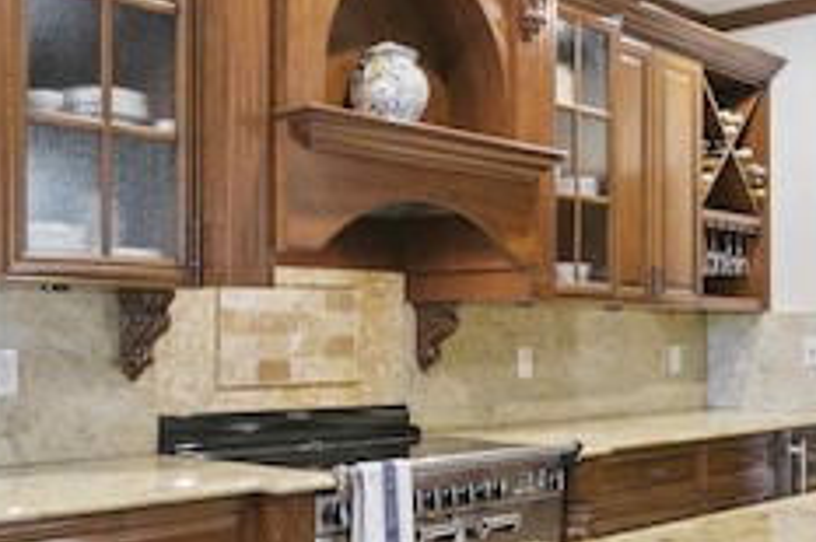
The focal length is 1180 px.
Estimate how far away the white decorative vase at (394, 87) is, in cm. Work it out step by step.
Endpoints: (390, 41), (390, 122)
True size ≈ 21.7 cm
Size in pixels = 122 - 41 = 81 px
Depth = focal length × true size / size in pixels = 1180 × 21.7 / 81 = 316.1 cm
